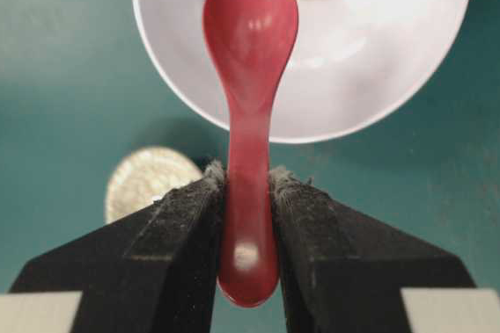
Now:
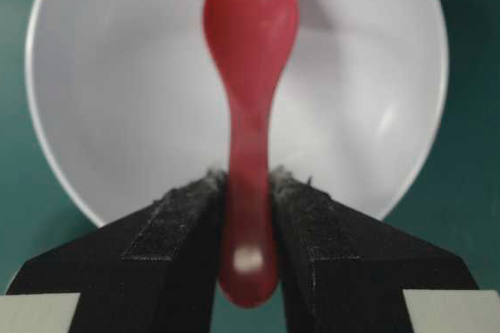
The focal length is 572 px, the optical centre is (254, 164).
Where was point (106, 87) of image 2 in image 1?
[190, 7]
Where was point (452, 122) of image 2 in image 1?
[484, 32]
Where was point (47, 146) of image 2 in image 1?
[147, 46]
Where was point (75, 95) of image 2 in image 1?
[167, 10]
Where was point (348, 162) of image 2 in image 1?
[391, 59]
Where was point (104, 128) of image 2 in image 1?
[189, 40]
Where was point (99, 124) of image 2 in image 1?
[186, 36]
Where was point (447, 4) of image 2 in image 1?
out of view
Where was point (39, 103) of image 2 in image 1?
[140, 12]
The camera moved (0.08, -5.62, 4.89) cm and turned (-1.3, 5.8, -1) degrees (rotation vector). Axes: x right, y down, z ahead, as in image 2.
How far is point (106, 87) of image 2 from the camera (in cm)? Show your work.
Same point in image 1: (190, 7)
Lens distortion: small
With the camera's turn undone = (190, 7) rotated by (1.3, -5.8, 1) degrees = (133, -11)
Parallax in y = -11 - 87 = -98 px
Pixels from centre = -11 - 164 = -175 px
Depth = (focal length * move down - pixels from centre * move ahead) / parallax = (572 * (-5.62) - (-175) * 4.89) / (-98) = (-3214.64 - (-855.75)) / (-98) = -2358.89 / (-98) = 24.1 cm
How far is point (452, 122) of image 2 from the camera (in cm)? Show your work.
Same point in image 1: (484, 32)
Lens distortion: small
With the camera's turn undone = (484, 32) rotated by (1.3, -5.8, 1) degrees = (422, 27)
Parallax in y = 27 - 122 = -95 px
Pixels from centre = 27 - 164 = -137 px
Depth = (focal length * move down - pixels from centre * move ahead) / parallax = (572 * (-5.62) - (-137) * 4.89) / (-95) = (-3214.64 - (-669.93)) / (-95) = -2544.71 / (-95) = 26.8 cm
